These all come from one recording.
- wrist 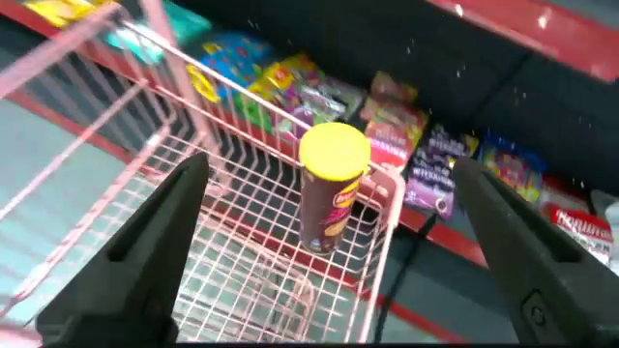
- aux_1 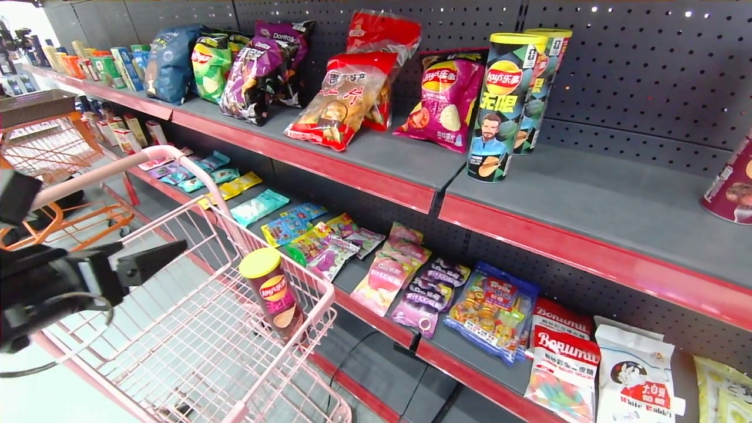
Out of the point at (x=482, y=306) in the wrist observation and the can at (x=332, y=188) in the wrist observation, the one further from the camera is the point at (x=482, y=306) in the wrist observation.
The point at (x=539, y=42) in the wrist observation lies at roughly 33.8 cm from the camera.
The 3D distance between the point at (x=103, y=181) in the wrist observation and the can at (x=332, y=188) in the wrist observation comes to 107.9 cm.
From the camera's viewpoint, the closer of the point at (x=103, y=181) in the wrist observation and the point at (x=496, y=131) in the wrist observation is the point at (x=496, y=131) in the wrist observation.
